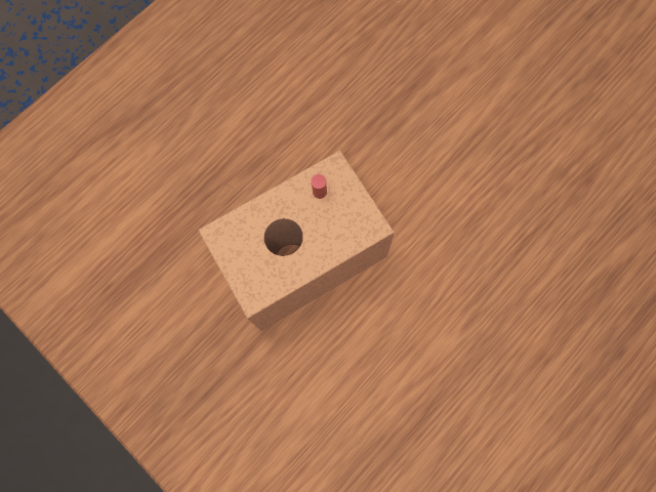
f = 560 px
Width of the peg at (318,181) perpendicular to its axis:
9mm
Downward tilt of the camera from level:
74°
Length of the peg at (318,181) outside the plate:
17mm
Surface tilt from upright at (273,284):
90°
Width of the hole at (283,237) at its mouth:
23mm
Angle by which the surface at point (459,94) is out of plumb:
90°
